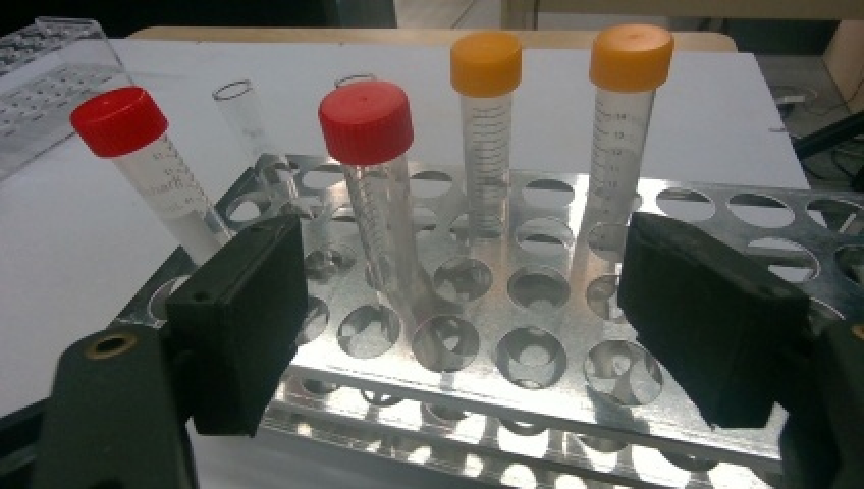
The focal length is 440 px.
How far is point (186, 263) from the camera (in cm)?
15.9
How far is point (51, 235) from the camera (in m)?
0.301
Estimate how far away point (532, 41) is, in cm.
49.2
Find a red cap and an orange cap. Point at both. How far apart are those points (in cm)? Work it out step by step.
Red cap: at (363, 111), depth ≈ 9.8 cm
Orange cap: at (630, 51), depth ≈ 11.5 cm
Gap in the image plane ≈ 7.0 cm
Depth gap = 11.5 - 9.8 = 1.7 cm
Distance = √(gap in the image plane² + depth gap²) = √(7.0² + 1.7²) = 7.2 cm
